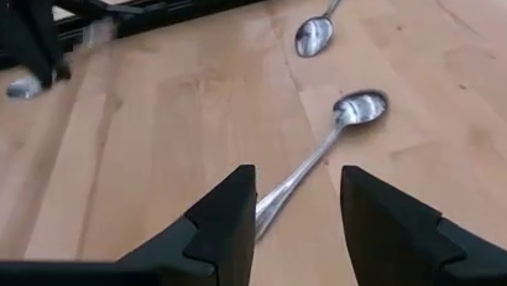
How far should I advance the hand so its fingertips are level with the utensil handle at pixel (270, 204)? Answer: 14.3 cm
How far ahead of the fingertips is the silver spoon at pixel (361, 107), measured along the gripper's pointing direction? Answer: 21.5 cm
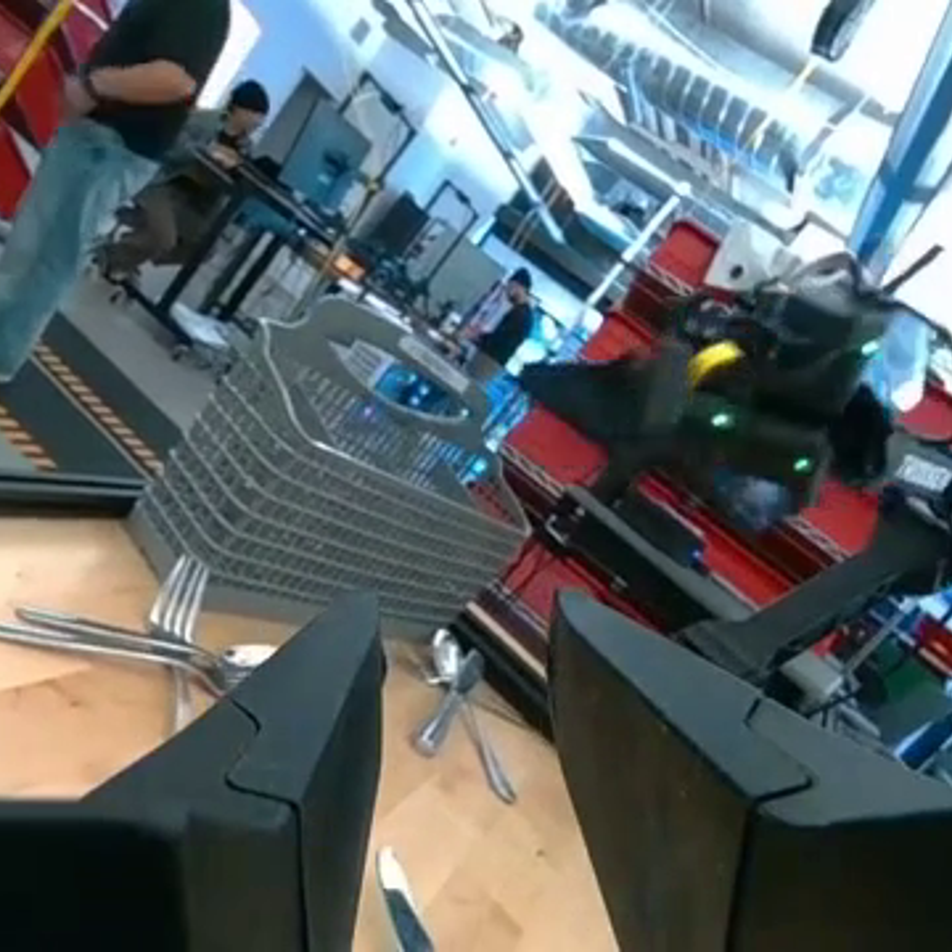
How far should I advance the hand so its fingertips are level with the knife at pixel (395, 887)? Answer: 22.6 cm
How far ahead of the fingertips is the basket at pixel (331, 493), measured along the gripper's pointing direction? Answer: 38.9 cm
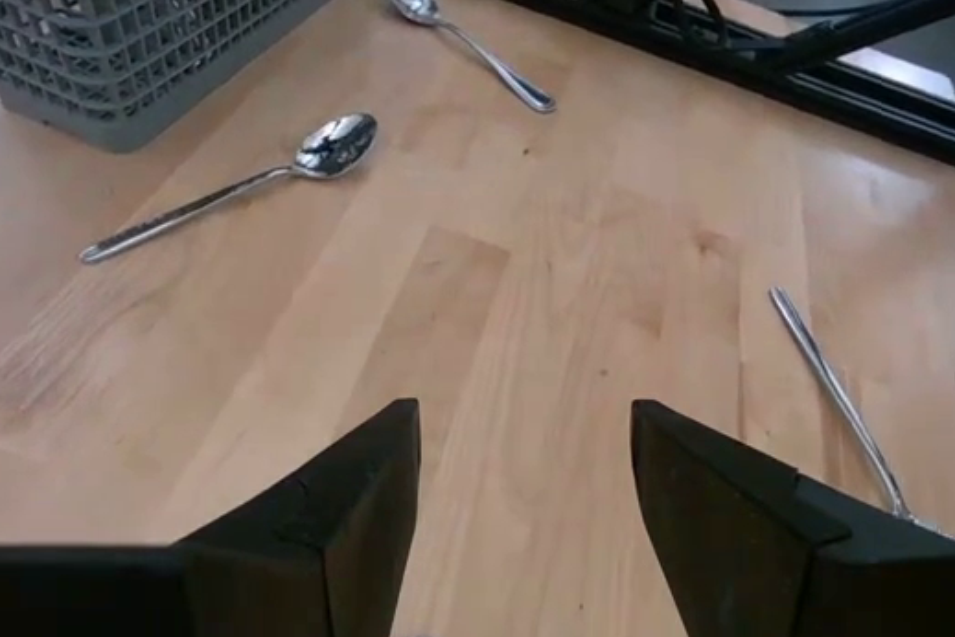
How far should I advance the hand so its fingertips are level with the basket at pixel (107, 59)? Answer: 21.4 cm
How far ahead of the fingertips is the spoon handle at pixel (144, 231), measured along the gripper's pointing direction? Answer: 19.9 cm
